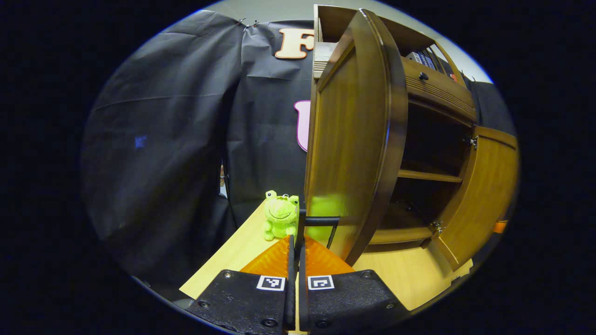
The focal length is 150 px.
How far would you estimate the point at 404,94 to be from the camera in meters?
0.068

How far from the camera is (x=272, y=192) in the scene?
53.0 centimetres

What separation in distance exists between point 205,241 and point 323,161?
72.3 centimetres

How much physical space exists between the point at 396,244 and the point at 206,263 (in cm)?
70.3

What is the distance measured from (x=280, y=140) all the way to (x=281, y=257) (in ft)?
2.282

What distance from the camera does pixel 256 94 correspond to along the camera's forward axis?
64.1cm

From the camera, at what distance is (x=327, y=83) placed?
217mm

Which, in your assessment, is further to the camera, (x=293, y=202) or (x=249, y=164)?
(x=249, y=164)

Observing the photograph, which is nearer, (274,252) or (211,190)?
(274,252)

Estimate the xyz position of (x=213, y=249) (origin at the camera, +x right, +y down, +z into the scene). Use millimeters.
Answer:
(-453, 487, 593)

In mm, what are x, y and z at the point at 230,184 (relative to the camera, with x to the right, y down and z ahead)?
(-330, 81, 681)

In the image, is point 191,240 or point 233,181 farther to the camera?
point 233,181

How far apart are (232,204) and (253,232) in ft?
0.798

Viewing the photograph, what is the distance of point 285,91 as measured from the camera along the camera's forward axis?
666 millimetres

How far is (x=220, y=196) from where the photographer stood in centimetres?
67.9

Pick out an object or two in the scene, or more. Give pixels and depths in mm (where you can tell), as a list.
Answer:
- table (409,284)
- green plush frog (279,218): 473 mm

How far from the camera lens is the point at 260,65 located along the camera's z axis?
591 mm

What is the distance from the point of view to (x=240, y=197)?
72.8 centimetres
